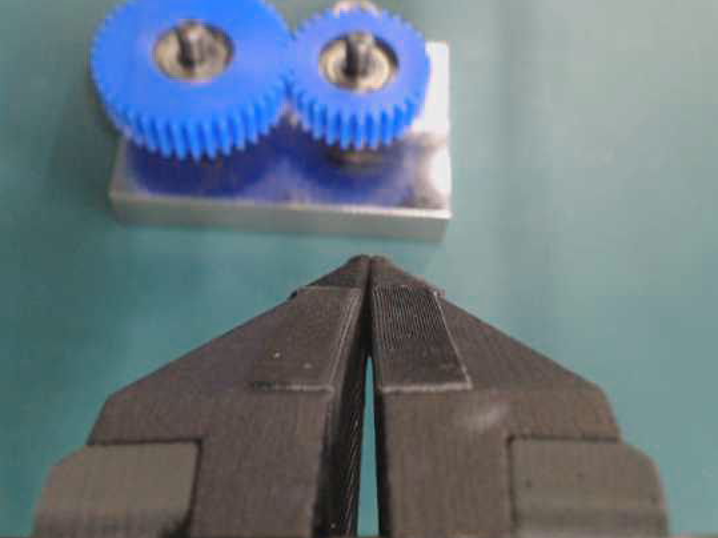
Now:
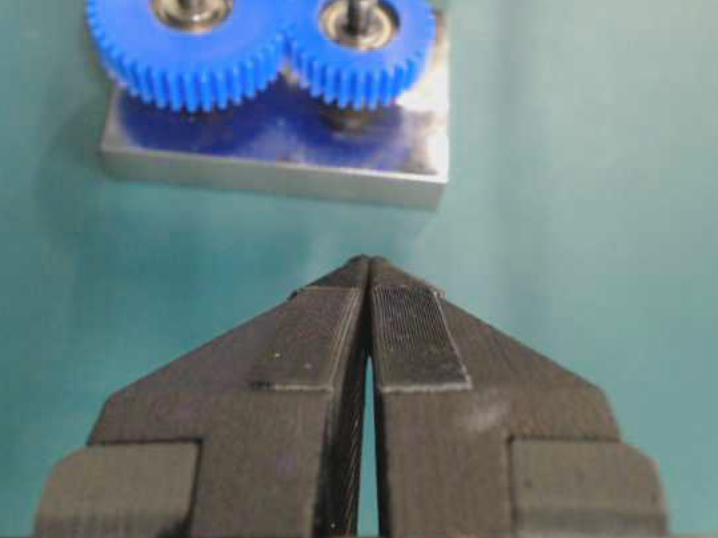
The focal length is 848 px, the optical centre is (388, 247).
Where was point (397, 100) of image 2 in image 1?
[398, 139]
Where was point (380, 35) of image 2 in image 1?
[379, 76]
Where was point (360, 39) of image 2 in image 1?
[359, 81]
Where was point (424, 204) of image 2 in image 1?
[429, 237]
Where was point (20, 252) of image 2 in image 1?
[34, 302]
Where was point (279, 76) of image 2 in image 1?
[281, 120]
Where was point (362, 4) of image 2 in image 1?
[361, 47]
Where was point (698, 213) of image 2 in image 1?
[701, 236]
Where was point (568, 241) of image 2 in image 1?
[572, 269]
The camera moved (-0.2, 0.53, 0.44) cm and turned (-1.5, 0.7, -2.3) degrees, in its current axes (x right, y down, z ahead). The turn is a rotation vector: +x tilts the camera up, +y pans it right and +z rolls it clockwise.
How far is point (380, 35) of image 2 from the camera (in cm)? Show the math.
In image 1: (379, 76)
Lens distortion: small
Without the rotation = (379, 76) rotated by (1.5, -0.7, 2.3) degrees = (376, 52)
Disparity in y = 52 − 35 = 17 px
Pixels from centre = 52 − 247 = -195 px
Depth = (focal length × move down − pixels from centre × move ahead) / disparity = (848 × 0.53 − (-195) × 0.44) / 17 = (449.44 − (-85.8)) / 17 = 535.24 / 17 = 31.5 cm
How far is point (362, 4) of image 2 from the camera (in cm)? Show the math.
In image 1: (361, 47)
Lens distortion: small
Without the rotation = (361, 47) rotated by (1.5, -0.7, 2.3) degrees = (359, 22)
Disparity in y = 22 − 4 = 18 px
Pixels from centre = 22 − 247 = -225 px
Depth = (focal length × move down − pixels from centre × move ahead) / disparity = (848 × 0.53 − (-225) × 0.44) / 18 = (449.44 − (-99)) / 18 = 548.44 / 18 = 30.5 cm
